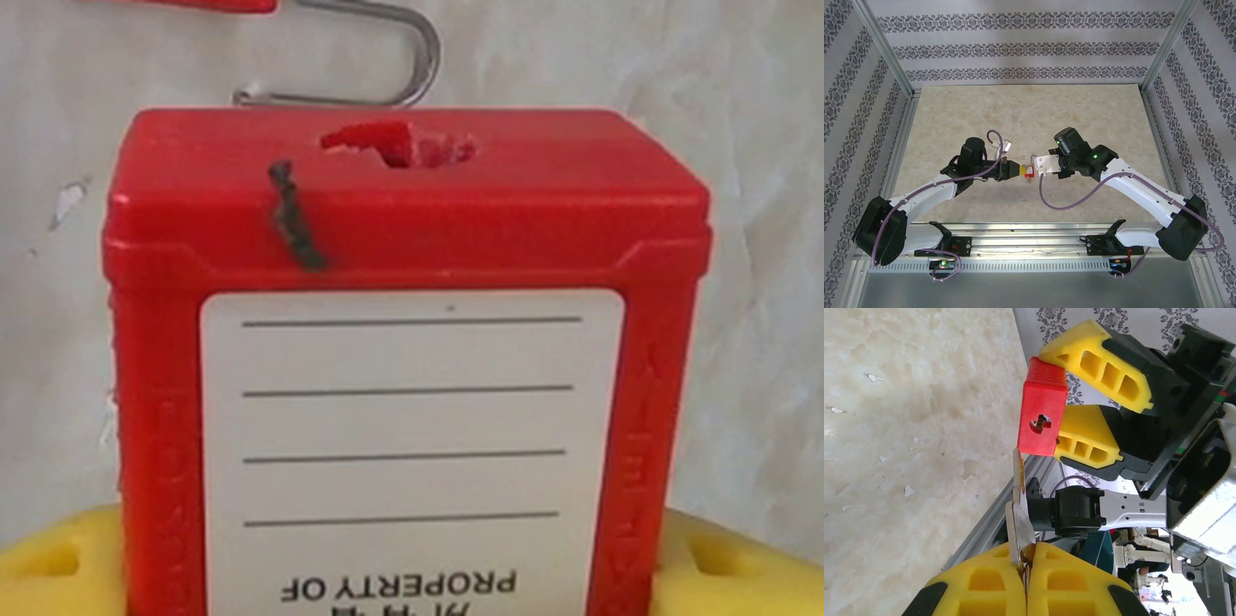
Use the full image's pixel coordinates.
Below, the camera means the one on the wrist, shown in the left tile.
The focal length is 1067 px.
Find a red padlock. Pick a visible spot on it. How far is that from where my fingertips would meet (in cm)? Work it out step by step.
Where the fingertips would meet: at (342, 577), depth ≈ 9.3 cm
Red padlock: at (403, 409), depth ≈ 6.8 cm
Ahead = object depth − fingertip depth = 6.8 − 9.3 = -2.5 cm
Right of the fingertips ≈ 0.4 cm
Down from the fingertips ≈ -2.0 cm
Straight-line distance = √(ahead² + right² + down²) = √((-2.5)² + 0.4² + (-2.0)²) = 3.2 cm
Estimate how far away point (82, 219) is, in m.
0.247
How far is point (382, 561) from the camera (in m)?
0.072
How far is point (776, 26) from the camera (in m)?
0.368
